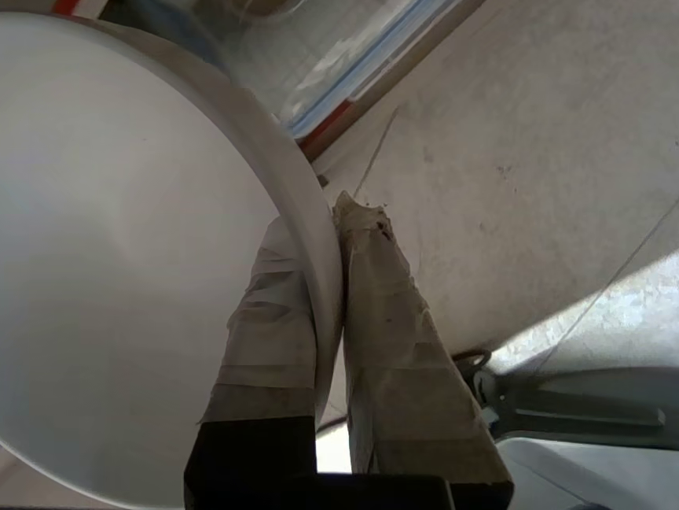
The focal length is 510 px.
### How far is the spot at 110,369 from where the picture was taken, in cm? Leave out the unit.
14.7

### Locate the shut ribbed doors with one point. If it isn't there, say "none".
none

